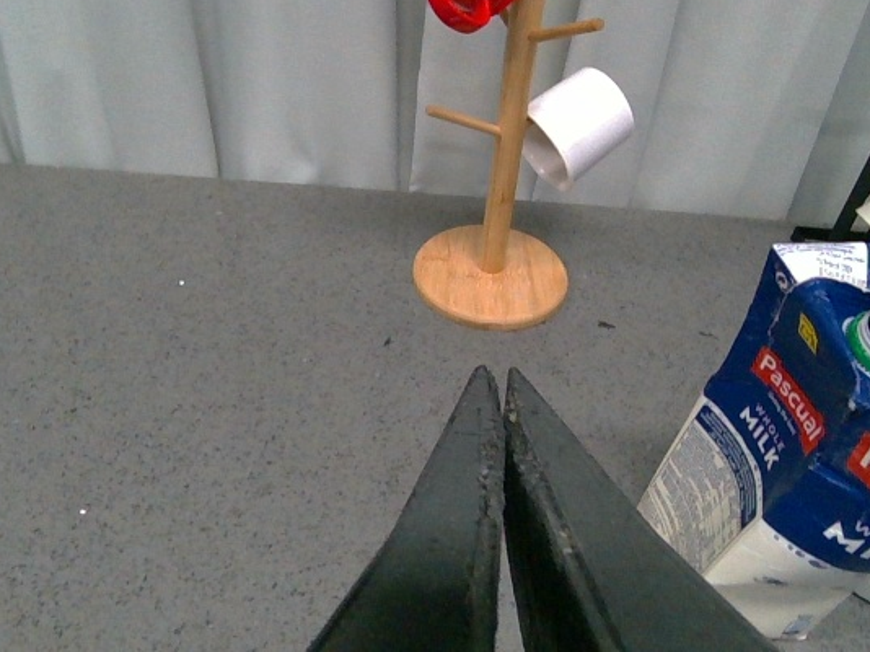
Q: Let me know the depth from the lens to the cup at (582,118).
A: approx. 46 centimetres
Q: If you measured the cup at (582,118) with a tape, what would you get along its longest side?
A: approx. 9 centimetres
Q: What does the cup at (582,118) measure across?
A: approx. 6 centimetres
